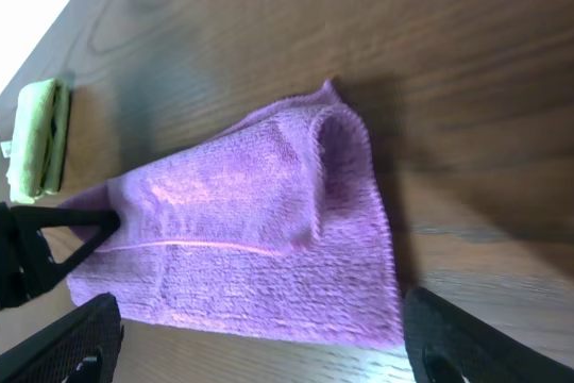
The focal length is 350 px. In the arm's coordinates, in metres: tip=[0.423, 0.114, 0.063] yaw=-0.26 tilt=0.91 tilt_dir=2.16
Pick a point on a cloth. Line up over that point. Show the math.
Cloth: pixel (235, 245)
Going straight down, the gripper lands at: (367, 288)
Offset right in the image ~ -0.078 m
Offset up in the image ~ 0.016 m
Image right, in the arm's axes = (cos(yaw), sin(yaw)) = (cos(-0.26), sin(-0.26)) = (0.966, -0.257)
Image up, in the arm's axes = (-sin(yaw), cos(yaw)) = (0.257, 0.966)
Move = offset right * image right + offset up * image up = -0.078 * (0.966, -0.257) + 0.016 * (0.257, 0.966) = (-0.071, 0.036) m
Target = tip + move = (0.423, 0.114) + (-0.071, 0.036) = (0.352, 0.150) m
Length of the move = sqrt((-0.071)**2 + 0.036**2) = 0.080 m
Already lined up (within 0.02 m)? 0.080 >= 0.02, so no
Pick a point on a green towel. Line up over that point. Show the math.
Green towel: pixel (35, 134)
Going straight down, the gripper lands at: (367, 288)
Offset right in the image ~ -0.403 m
Offset up in the image ~ 0.137 m
Image right, in the arm's axes = (cos(yaw), sin(yaw)) = (cos(-0.26), sin(-0.26)) = (0.966, -0.257)
Image up, in the arm's axes = (-sin(yaw), cos(yaw)) = (0.257, 0.966)
Move = offset right * image right + offset up * image up = -0.403 * (0.966, -0.257) + 0.137 * (0.257, 0.966) = (-0.354, 0.236) m
Target = tip + move = (0.423, 0.114) + (-0.354, 0.236) = (0.069, 0.350) m
Length of the move = sqrt((-0.354)**2 + 0.236**2) = 0.425 m
Already lined up (within 0.02 m)? 0.425 >= 0.02, so no
